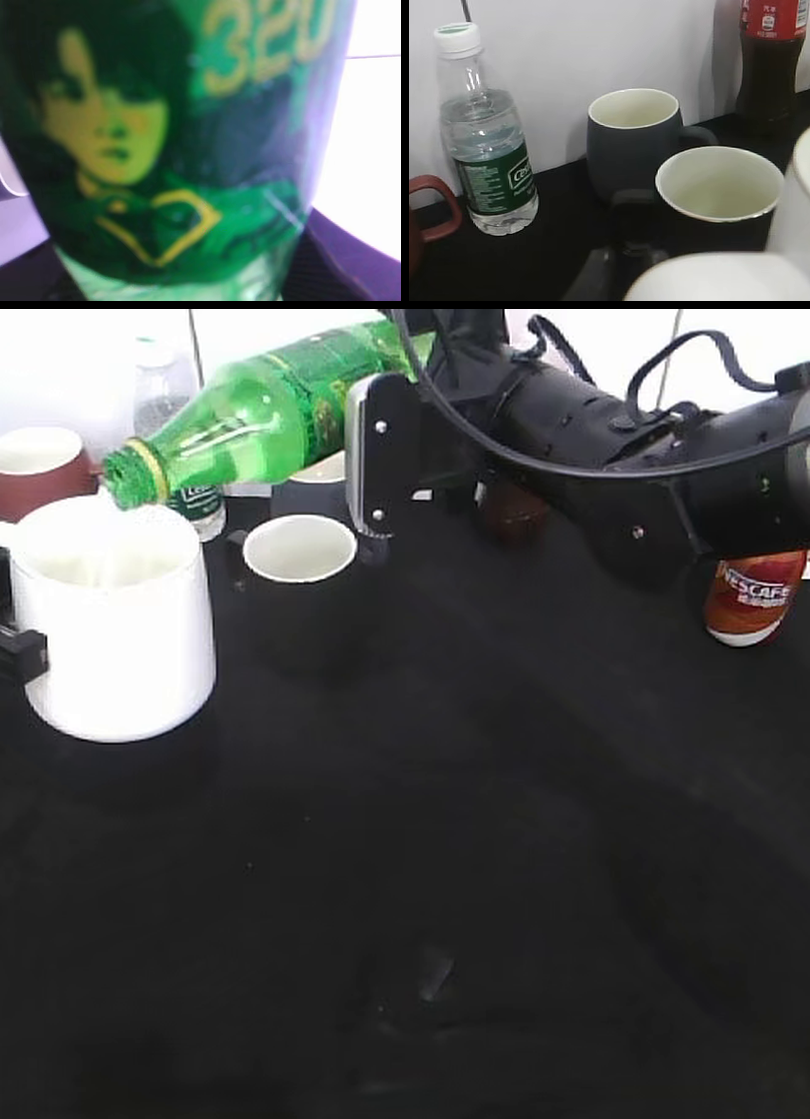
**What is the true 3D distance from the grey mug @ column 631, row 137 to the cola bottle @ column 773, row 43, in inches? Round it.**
7 inches

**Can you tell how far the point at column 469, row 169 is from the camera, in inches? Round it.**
14 inches

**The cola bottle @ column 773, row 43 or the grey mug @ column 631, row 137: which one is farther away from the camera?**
the cola bottle

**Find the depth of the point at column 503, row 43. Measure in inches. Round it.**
16 inches

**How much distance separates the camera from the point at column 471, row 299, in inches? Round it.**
13 inches

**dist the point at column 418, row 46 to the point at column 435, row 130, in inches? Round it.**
3 inches

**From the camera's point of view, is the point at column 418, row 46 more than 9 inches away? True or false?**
true

